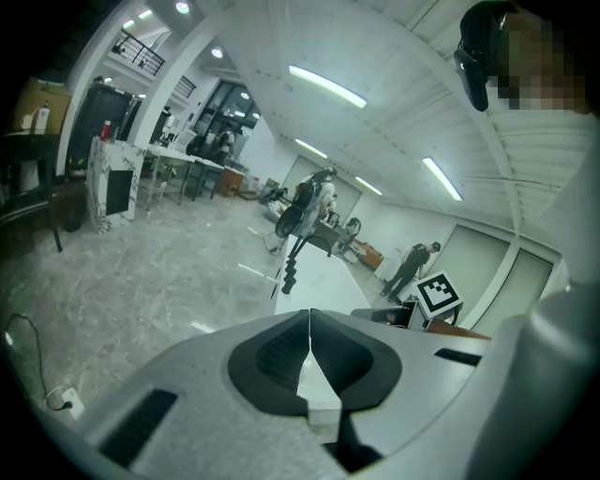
(1) what is the distance from camera to point [200, 145] minus the distance to point [341, 157]
In cm, please.
Solution: 76
(2) Depth of point [335, 154] from the viewer? In cm, please.
Solution: 444
(3) When you look at this photo, can you tell me which of the two, point [215, 311] or point [404, 169], is positioned farther away from the camera that took it?
Solution: point [404, 169]
(4) What is the distance between the camera and point [243, 217]? In cm, please.
Solution: 293
(5) how far away is point [266, 270] from the camera in this shot
In cm, please.
Solution: 173
